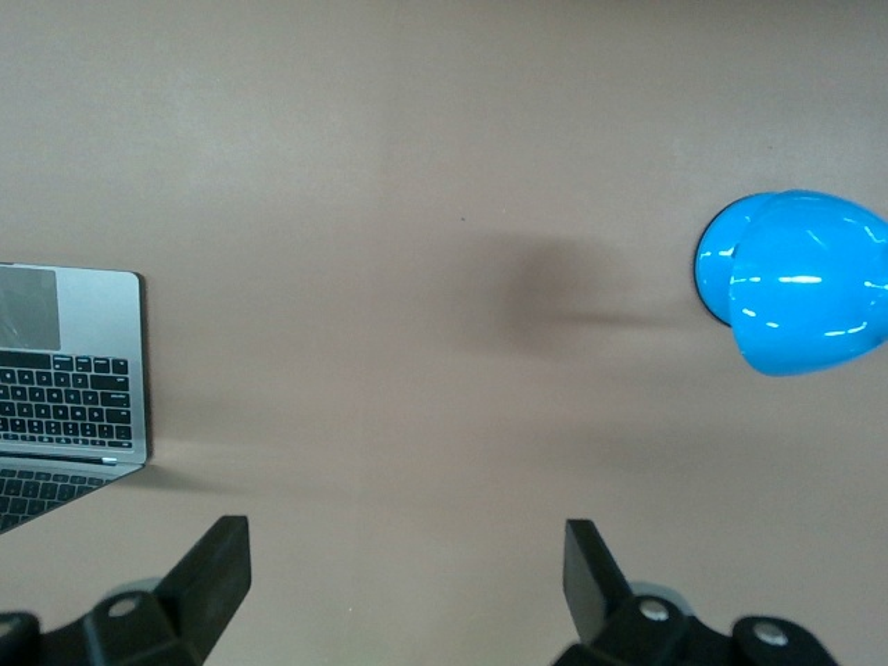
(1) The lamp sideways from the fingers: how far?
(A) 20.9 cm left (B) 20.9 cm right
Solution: B
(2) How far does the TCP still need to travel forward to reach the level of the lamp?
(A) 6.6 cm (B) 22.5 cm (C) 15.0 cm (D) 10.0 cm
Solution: C
